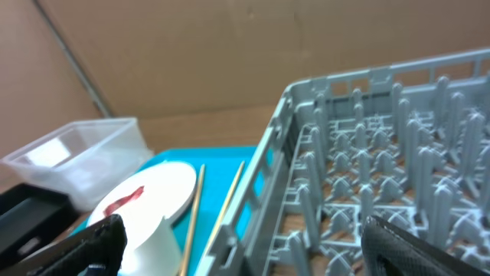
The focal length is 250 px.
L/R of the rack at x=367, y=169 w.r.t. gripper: Right
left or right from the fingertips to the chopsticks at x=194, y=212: Left
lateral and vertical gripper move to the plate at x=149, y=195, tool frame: Left: 6 in; down: 8 in
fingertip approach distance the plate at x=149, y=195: 11 in
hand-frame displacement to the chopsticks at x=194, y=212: Left: 3 in; down: 7 in; forward: 9 in
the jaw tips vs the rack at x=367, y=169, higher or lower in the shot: Lower
